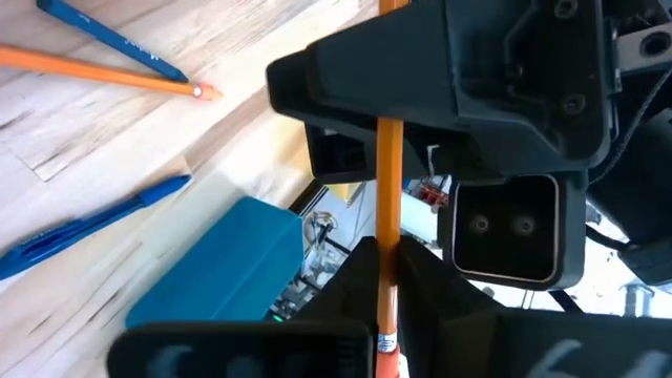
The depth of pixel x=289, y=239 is 16.5 inches.
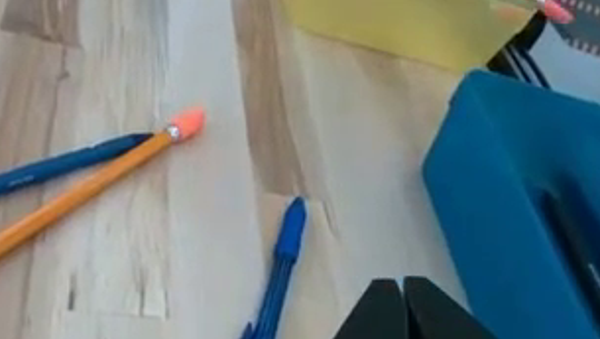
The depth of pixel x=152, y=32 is 15.1 inches.
